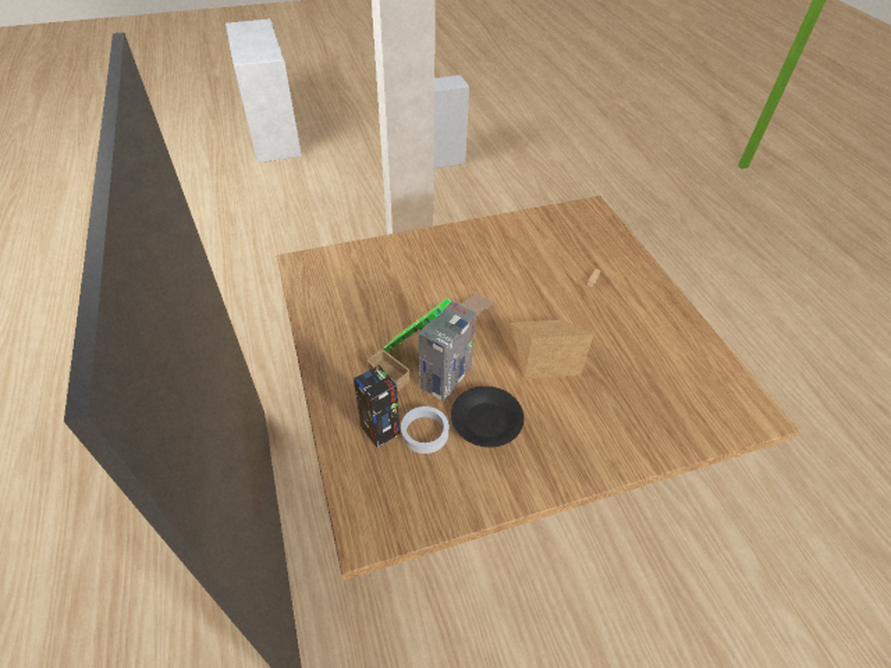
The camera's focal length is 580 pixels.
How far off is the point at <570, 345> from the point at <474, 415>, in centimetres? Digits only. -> 24.4
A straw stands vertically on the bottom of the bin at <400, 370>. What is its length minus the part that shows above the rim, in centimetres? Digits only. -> 2.9
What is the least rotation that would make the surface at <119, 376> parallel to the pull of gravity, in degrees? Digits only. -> 0
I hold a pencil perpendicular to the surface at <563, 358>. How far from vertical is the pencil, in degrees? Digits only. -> 90
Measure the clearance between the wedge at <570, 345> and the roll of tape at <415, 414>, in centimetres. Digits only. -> 20.7
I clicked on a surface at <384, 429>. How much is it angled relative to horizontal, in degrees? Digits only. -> 90
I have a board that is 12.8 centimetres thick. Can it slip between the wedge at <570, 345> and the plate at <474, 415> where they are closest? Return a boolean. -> False
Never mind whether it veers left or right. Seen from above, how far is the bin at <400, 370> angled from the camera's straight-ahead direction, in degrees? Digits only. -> 49
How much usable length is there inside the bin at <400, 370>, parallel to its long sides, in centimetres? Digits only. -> 8.3
